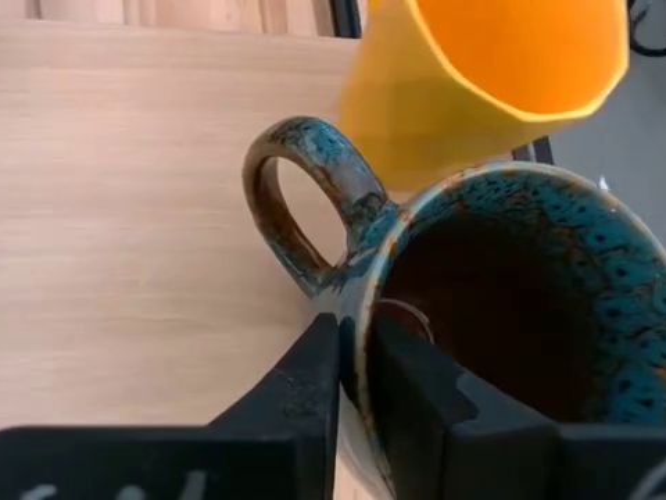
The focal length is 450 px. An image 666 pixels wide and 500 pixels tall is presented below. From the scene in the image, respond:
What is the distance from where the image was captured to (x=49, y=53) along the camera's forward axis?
19.9 centimetres

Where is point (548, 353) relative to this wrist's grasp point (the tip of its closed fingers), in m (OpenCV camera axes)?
(0.061, 0.013, 0.032)

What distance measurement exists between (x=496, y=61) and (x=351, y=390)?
17.4cm

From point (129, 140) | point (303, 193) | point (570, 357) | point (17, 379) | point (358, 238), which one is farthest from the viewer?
point (303, 193)

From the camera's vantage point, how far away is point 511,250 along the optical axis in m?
0.14

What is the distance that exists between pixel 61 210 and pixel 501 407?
0.632ft

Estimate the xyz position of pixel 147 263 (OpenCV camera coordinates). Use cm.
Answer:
(-8.2, 0.6, 19.7)

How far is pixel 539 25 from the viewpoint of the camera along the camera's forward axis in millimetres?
190

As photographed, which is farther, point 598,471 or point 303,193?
point 303,193

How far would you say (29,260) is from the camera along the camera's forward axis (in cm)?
18.1

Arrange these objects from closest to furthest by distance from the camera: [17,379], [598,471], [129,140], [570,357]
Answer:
[598,471] → [570,357] → [17,379] → [129,140]

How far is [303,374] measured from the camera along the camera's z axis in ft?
0.24

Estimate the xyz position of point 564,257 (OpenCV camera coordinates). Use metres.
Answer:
(0.066, 0.002, 0.130)

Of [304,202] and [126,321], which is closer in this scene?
[126,321]

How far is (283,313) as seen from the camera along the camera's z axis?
21.5 centimetres

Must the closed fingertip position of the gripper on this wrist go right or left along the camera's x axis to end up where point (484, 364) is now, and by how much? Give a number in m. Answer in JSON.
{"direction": "right", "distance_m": 0.045}

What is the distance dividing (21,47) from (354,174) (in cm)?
18.6

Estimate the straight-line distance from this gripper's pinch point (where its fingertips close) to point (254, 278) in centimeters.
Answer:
11.2

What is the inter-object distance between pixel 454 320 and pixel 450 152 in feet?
0.23

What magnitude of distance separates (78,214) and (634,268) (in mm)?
203

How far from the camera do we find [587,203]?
0.12 m

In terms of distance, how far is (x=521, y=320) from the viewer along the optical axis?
14.7cm

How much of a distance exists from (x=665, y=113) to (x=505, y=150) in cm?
174.2

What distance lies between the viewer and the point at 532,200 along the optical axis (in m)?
0.12

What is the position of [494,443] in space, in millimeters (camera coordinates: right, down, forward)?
(18, 21, 49)

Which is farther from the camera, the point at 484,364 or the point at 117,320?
the point at 117,320

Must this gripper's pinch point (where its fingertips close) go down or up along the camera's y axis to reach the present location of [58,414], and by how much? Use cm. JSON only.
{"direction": "down", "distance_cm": 4.8}
